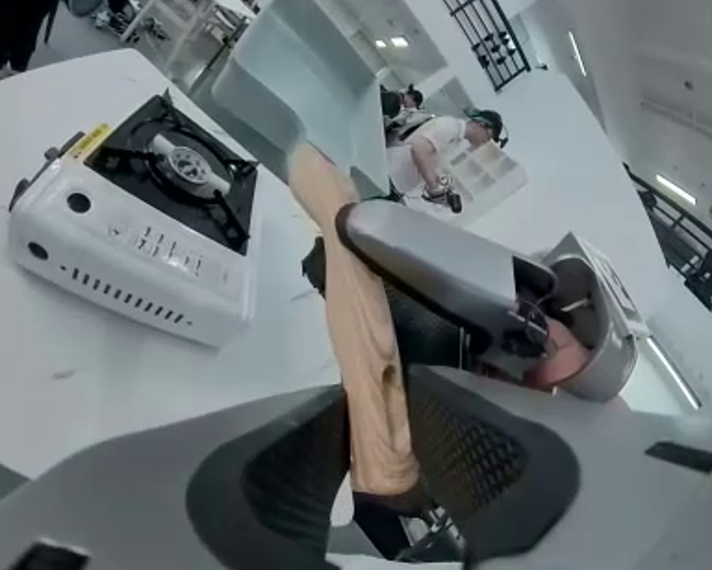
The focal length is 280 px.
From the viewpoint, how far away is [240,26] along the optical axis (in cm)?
189.4

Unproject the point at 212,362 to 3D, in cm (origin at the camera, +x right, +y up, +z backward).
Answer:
(-18.0, -10.2, -33.9)

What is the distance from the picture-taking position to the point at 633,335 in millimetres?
102

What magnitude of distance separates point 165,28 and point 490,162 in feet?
12.576

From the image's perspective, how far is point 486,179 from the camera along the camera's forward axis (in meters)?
2.780

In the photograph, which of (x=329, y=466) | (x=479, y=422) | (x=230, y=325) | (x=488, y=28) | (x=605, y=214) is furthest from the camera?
(x=488, y=28)

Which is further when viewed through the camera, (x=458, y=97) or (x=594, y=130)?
(x=458, y=97)

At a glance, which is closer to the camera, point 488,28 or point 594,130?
point 594,130

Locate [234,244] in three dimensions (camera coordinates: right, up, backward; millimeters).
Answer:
(-159, 49, -350)

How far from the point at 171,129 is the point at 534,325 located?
487 mm

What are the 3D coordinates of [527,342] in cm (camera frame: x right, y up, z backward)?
(7.3, -2.7, -11.0)

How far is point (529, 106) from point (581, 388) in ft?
14.151

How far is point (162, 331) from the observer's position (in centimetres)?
30.1

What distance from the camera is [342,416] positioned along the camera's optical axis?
0.348ft

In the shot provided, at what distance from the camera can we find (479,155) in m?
3.026

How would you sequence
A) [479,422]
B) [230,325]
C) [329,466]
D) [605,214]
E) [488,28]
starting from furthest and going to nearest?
[488,28] → [605,214] → [230,325] → [329,466] → [479,422]

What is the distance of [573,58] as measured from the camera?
307.1 cm

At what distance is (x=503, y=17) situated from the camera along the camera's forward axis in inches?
106.97

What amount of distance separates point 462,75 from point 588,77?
264.1 centimetres

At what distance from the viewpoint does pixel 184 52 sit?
1961 millimetres

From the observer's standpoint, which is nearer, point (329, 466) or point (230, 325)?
point (329, 466)

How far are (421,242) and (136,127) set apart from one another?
1.353ft

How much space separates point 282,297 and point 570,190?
2.858 meters
